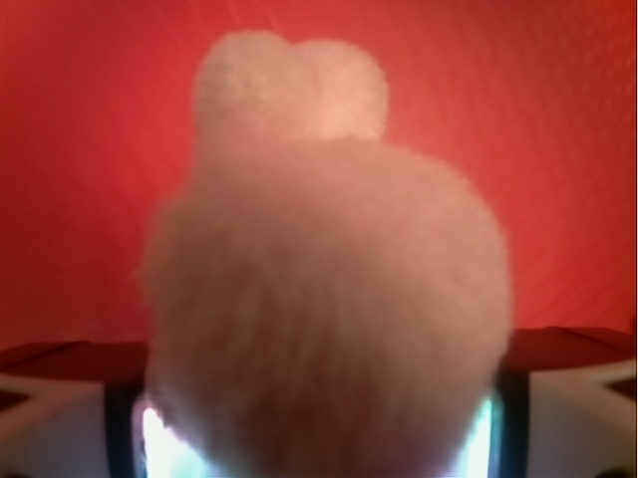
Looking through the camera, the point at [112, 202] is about 11.3 centimeters away.
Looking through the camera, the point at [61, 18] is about 10.4 centimeters away.
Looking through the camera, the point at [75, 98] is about 10.8 centimeters away.
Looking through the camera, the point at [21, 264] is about 11.1 centimeters away.
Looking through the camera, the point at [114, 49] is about 10.7 centimeters away.
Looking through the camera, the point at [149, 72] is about 11.0 centimeters away.
